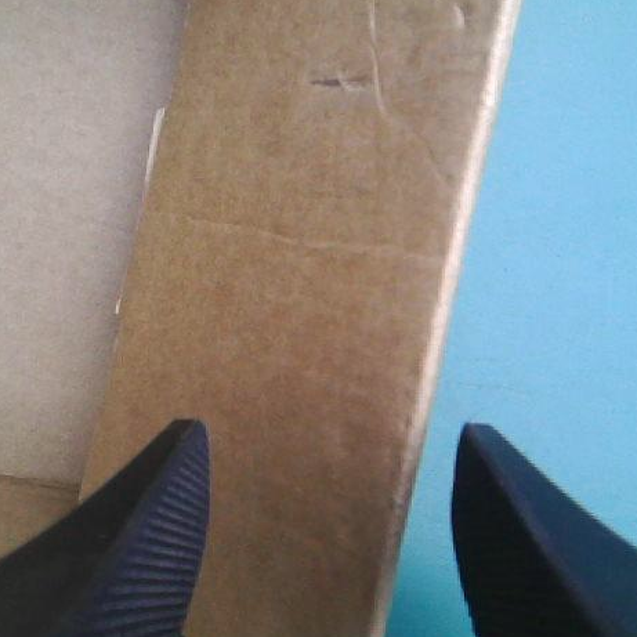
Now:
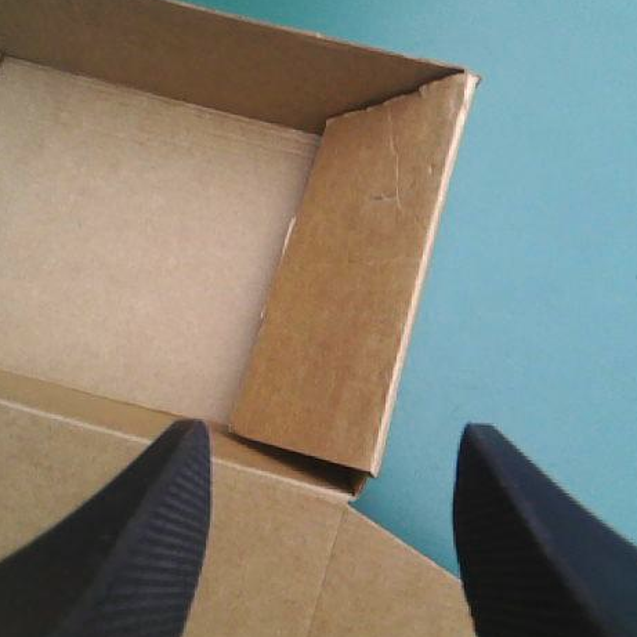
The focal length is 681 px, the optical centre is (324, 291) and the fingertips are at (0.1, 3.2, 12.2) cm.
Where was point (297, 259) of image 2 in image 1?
[173, 201]
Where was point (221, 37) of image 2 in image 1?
out of view
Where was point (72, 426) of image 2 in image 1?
out of view
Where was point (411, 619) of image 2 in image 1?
out of view
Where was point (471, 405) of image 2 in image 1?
[490, 411]
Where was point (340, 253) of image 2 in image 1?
[255, 208]
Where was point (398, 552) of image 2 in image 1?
out of view
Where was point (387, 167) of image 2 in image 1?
[349, 5]
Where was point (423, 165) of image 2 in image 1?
[441, 3]
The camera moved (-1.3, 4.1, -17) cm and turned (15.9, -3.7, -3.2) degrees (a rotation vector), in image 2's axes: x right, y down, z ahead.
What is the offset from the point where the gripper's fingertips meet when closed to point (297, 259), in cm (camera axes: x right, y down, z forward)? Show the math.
Same point in image 1: (173, 201)
Lens distortion: small
Without the rotation = (173, 201) rotated by (-15.9, 3.7, 3.2) degrees = (219, 384)
Parallax in y = 384 - 259 = 125 px
Pixels from centre = 384 - 291 = 93 px
Depth = (focal length × move down - pixels from centre × move ahead) / parallax = (681 × 4.1 - 93 × (-17)) / 125 = (2792.1 - (-1581)) / 125 = 4373.1 / 125 = 35.0 cm
Right of the camera = (x - centre x) × depth / focal length = (297 - 324) × 35.0 / 681 = -1.4 cm
Down from the camera = (y - centre y) × depth / focal length = (259 - 291) × 35.0 / 681 = -1.6 cm
From the fingertips = (right, down, depth) - fingertips = (-1.4, -1.6, 35.0) - (0.1, 3.2, 12.2) = (-1.5, -4.8, 22.8) cm
Would the fingertips close on that exact spot? no
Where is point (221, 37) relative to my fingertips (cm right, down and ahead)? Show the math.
Same point in image 1: out of view, so can't triangulate
Depth by eye ≈ 32.7 cm
Right of the camera = (x - centre x) × depth / focal length = (221 - 324) × 32.7 / 681 = -4.9 cm
Down from the camera = (y - centre y) × depth / focal length = (37 - 291) × 32.7 / 681 = -12.2 cm
From the fingertips = (right, down, depth) - fingertips = (-4.9, -12.2, 32.7) - (0.1, 3.2, 12.2) = (-5.0, -15.4, 20.5) cm
Would the fingertips close on that exact spot? no
